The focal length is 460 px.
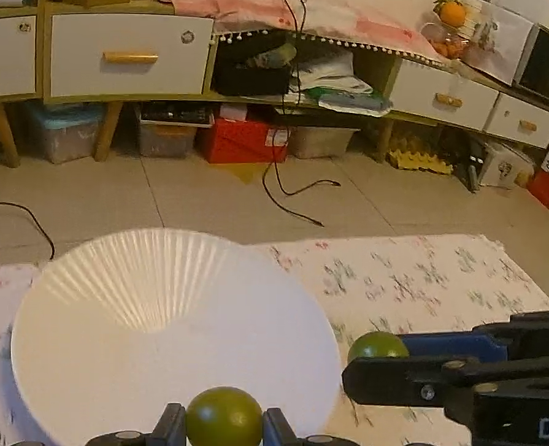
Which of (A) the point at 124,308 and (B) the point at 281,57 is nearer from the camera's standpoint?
(A) the point at 124,308

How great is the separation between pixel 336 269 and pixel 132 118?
2.965 ft

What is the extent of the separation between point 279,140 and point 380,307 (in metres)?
0.91

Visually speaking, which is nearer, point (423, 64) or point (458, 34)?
point (423, 64)

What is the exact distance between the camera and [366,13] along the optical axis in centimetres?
125.5

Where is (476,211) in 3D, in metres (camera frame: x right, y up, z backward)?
(0.698, 0.065, -1.474)

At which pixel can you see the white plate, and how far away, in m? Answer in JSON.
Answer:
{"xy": [89, 321], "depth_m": 0.291}

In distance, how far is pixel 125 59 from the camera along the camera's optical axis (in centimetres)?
95.6

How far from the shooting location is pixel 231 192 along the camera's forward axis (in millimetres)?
1136

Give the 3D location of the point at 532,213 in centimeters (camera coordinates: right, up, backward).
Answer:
(104.6, 8.3, -164.9)

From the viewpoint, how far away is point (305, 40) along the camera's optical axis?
115.0cm

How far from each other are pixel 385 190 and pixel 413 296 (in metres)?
0.96

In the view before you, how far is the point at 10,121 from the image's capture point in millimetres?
987

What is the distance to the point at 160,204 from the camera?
40.51 inches

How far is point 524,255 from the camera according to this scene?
1.35m

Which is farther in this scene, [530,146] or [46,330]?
[530,146]

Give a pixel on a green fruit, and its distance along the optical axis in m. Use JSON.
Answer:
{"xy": [224, 425], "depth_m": 0.134}

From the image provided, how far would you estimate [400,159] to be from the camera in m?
1.52

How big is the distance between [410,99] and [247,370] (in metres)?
1.23
